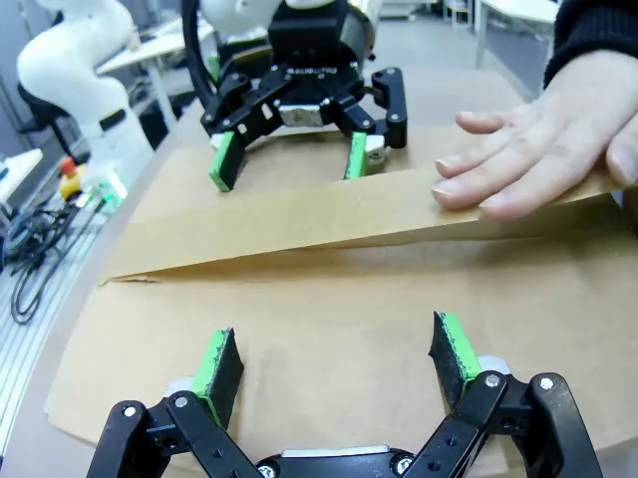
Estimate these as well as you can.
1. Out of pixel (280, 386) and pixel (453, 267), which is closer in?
pixel (280, 386)
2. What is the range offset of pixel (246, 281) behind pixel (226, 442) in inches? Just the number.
4
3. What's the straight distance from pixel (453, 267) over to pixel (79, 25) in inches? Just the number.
26
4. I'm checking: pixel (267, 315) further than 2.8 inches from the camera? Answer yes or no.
yes
